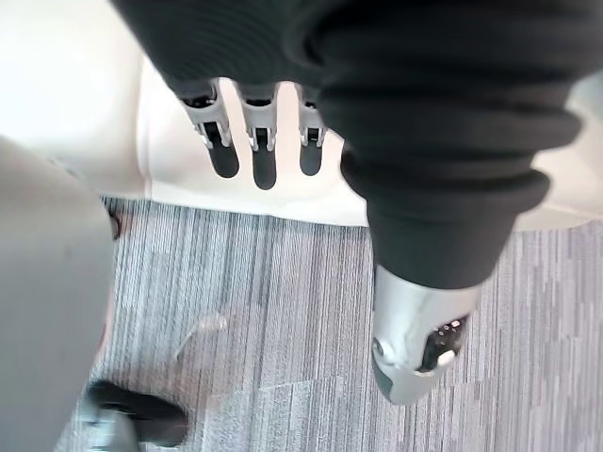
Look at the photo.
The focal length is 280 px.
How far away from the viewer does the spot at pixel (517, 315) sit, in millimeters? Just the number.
1002
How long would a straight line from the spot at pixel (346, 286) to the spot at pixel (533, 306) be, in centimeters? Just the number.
82.0
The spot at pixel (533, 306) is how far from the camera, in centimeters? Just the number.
105.1
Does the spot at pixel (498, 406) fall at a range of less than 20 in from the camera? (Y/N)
N
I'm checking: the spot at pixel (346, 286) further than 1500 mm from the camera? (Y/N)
N
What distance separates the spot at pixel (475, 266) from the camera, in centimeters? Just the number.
7.5
